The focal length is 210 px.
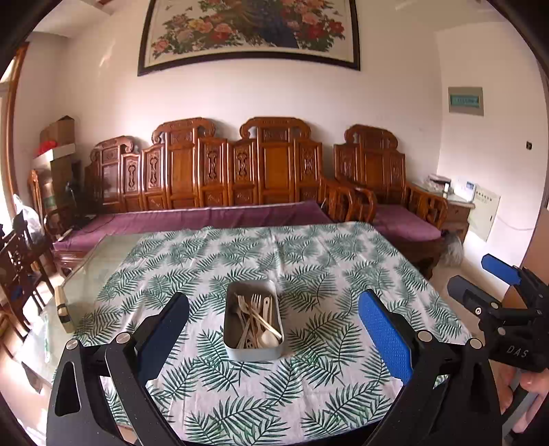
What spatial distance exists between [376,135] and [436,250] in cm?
103.2

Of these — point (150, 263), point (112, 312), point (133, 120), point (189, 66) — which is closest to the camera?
point (112, 312)

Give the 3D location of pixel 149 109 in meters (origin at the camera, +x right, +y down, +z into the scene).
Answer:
(-0.993, -0.987, 1.249)

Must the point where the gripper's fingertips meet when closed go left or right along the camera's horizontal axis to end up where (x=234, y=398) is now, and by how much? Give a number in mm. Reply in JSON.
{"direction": "left", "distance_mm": 74}

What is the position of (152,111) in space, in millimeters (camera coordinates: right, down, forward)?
(-960, -968, 1261)

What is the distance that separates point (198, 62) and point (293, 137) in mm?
980

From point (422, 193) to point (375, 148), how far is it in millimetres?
542

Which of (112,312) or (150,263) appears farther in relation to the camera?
(150,263)

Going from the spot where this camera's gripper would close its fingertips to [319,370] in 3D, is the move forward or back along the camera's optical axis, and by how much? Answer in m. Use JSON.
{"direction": "forward", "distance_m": 0.229}

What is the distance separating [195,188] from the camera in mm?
1467

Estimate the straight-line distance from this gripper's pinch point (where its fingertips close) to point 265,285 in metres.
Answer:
0.427

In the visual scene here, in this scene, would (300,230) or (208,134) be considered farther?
(208,134)

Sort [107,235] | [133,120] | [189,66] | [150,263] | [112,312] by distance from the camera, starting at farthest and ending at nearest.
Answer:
[133,120], [189,66], [107,235], [150,263], [112,312]

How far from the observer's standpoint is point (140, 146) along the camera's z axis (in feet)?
4.480

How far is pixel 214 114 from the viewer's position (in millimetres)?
1354

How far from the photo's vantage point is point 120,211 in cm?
142.9

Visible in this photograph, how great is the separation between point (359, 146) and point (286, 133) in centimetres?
60.2

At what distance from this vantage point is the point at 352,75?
1277mm

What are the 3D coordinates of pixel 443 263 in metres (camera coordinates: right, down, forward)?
(1.540, 0.270, 1.448)

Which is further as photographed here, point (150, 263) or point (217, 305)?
point (150, 263)

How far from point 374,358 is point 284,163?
54.27 inches

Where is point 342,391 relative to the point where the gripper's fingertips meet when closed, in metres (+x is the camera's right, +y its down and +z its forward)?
(0.132, 0.271, 0.177)

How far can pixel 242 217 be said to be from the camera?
1319mm

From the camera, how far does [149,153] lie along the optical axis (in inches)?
53.72

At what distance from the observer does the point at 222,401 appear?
29.0cm

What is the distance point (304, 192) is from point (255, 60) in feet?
3.697

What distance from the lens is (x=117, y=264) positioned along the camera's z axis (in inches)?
25.38
